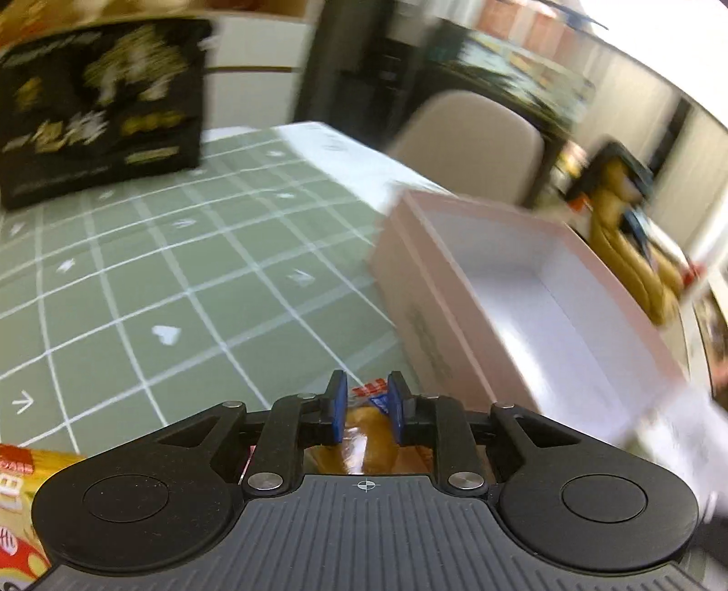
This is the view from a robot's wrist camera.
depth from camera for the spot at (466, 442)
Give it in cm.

7.4 centimetres

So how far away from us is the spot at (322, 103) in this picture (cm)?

220.7 centimetres

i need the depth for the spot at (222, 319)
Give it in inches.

7.2 inches

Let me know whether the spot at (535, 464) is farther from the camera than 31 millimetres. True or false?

true

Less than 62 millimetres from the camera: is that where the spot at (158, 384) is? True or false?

false

